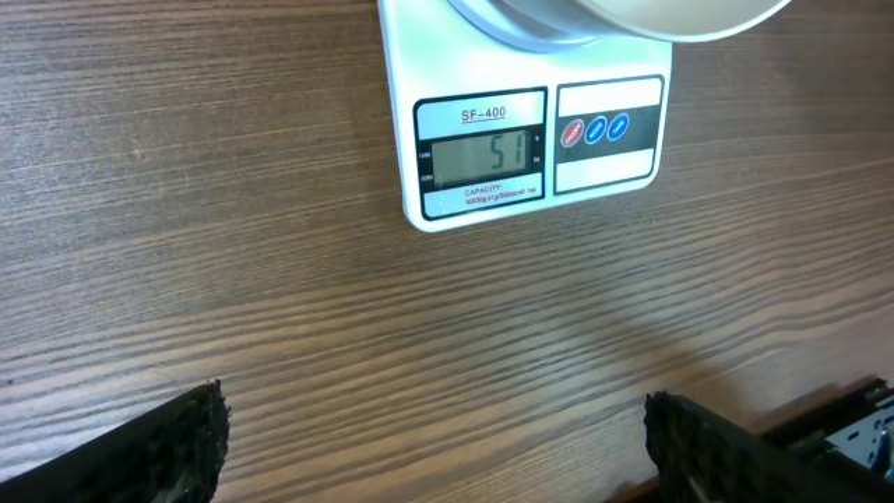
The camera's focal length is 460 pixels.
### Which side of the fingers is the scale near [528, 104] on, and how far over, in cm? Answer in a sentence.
The lateral move that lines the hand up with the scale near [528, 104] is 3.9 centimetres to the right.

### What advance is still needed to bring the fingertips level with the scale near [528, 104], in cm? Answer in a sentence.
Only counting the approach direction, the scale near [528, 104] is forward of the fingertip plane by 15.2 centimetres.

